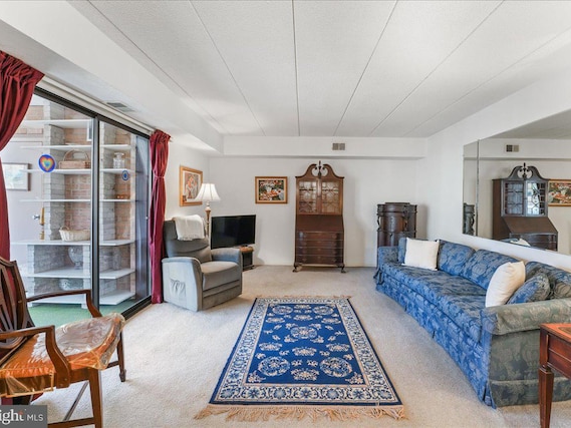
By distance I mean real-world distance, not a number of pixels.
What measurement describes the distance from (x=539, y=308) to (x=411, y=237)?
3.24m

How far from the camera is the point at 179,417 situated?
1.84 m

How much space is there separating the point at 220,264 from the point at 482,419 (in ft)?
10.3

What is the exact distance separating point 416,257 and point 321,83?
2548mm

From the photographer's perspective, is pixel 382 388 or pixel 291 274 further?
pixel 291 274

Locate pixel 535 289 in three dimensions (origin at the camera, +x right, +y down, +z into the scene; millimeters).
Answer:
(1824, 549, 1982)

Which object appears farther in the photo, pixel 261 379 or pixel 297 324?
pixel 297 324

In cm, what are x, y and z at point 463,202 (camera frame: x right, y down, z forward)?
(248, -15, 384)

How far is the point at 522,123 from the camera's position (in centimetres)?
282

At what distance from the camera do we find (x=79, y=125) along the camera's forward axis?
3.28 metres

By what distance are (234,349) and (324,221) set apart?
10.6 feet

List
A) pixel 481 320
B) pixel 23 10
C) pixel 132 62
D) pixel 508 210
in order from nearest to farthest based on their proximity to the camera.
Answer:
pixel 23 10 < pixel 481 320 < pixel 132 62 < pixel 508 210

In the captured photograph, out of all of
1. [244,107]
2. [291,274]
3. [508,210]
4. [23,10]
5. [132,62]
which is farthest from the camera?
[291,274]

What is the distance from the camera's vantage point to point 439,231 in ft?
15.2

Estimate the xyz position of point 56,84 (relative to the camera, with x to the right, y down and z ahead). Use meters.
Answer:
(-1.76, -1.00, 2.29)

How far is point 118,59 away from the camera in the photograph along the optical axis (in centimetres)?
235

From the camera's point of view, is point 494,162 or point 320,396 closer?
point 320,396

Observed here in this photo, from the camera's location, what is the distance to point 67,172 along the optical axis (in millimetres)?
3313

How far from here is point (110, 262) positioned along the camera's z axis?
12.4 feet

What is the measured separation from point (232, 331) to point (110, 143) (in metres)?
2.72

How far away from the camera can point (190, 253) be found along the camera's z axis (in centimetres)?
402

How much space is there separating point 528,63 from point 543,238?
1.61 m

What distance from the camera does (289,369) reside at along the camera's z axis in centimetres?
231
